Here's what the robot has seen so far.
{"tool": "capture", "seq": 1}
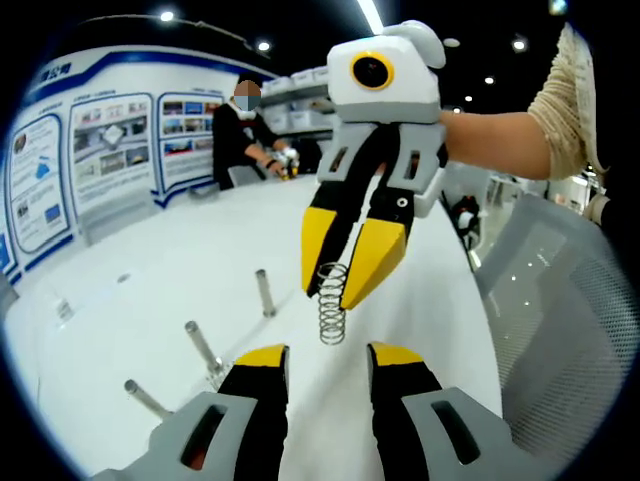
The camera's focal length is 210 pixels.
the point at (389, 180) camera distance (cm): 11
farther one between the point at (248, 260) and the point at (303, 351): point at (248, 260)
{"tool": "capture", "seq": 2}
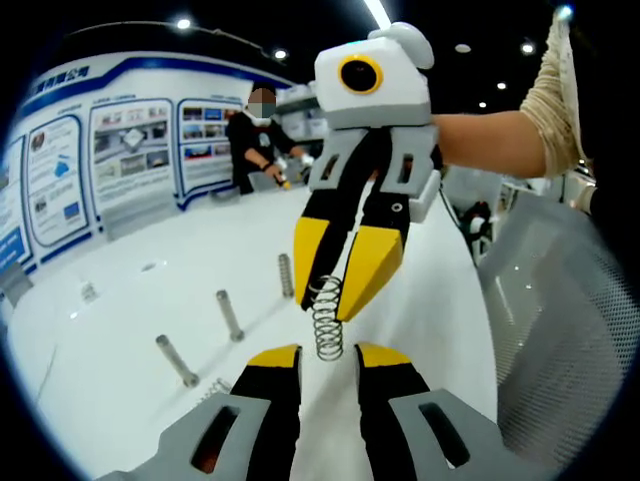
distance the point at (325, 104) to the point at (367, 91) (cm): 3
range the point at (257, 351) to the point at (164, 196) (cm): 105
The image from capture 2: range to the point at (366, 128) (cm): 14
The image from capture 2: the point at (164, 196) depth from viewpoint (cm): 84
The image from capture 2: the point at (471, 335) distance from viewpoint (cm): 17
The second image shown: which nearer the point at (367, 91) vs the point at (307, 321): point at (367, 91)
